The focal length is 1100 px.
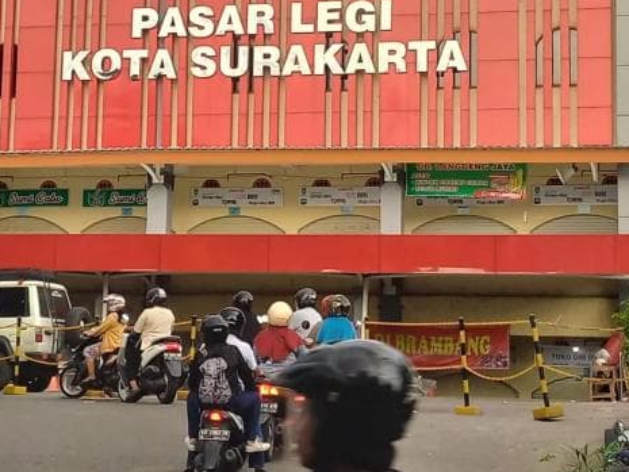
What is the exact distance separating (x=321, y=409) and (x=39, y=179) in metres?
25.4

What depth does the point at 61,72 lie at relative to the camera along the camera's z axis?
85.1 ft

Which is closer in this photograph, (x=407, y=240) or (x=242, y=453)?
(x=242, y=453)

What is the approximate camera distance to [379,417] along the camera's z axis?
259 centimetres

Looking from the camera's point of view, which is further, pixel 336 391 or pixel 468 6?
pixel 468 6

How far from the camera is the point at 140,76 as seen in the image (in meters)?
25.8

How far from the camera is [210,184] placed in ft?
86.8

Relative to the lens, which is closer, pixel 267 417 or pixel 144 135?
pixel 267 417

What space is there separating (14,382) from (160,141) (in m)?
8.32

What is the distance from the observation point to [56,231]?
26.6 meters

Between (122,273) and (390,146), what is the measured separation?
22.1 feet

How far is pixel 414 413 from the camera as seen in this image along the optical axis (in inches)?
108

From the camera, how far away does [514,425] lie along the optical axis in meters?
13.6

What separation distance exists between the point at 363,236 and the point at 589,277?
5.22m

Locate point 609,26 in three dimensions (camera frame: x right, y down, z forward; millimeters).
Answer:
(6375, -4548, 24493)

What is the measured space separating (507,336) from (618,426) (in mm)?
16786

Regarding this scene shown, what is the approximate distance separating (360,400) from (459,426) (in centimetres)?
1109

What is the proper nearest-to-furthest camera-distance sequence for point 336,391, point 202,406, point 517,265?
1. point 336,391
2. point 202,406
3. point 517,265

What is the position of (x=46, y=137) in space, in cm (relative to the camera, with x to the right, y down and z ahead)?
(-637, -235, 2588)

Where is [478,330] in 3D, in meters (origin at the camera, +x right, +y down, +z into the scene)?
(3.51, 2.04, 24.10)

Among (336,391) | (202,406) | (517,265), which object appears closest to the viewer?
(336,391)

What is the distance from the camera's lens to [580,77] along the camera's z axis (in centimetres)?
2451

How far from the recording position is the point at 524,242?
2346 cm
